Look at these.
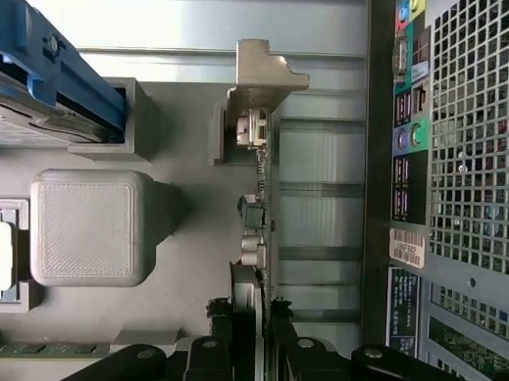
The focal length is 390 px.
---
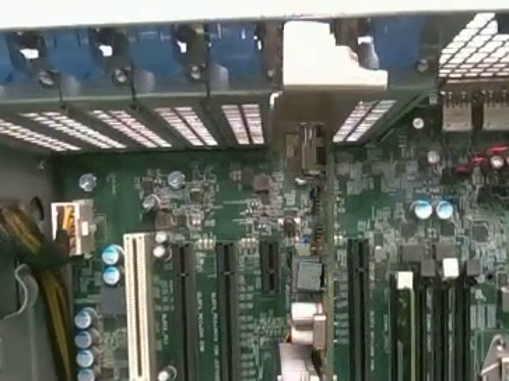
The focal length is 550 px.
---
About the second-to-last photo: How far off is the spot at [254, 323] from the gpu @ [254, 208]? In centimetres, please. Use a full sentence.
From the gpu @ [254, 208] to the spot at [254, 323] it is 4.3 cm.
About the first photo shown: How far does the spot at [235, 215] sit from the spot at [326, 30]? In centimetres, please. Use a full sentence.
The direct distance between the spot at [326, 30] and the spot at [235, 215] works out to 12.8 cm.
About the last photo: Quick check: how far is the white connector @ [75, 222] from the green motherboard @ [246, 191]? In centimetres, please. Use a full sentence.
A string stretched from the white connector @ [75, 222] to the green motherboard @ [246, 191] would measure 7.8 cm.
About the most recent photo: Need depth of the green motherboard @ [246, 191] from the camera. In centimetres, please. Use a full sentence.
The z-distance from the camera to the green motherboard @ [246, 191] is 26.2 cm.
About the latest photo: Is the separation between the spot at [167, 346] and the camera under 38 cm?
yep
